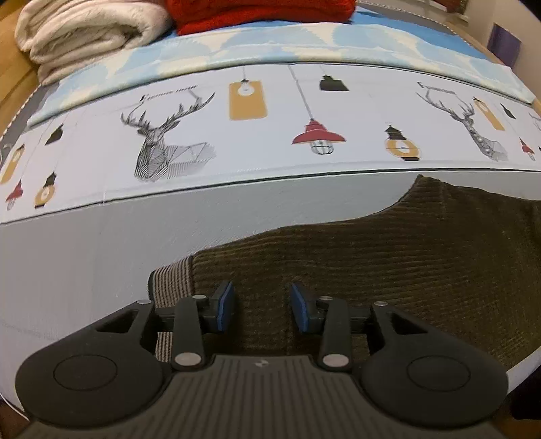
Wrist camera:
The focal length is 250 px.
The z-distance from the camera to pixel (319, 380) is 5.3cm.
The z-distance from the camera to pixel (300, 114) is 37.6cm.
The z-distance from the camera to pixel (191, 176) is 32.3cm.
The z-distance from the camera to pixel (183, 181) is 32.0cm.
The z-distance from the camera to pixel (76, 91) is 48.8cm.
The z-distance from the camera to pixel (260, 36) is 54.3cm.
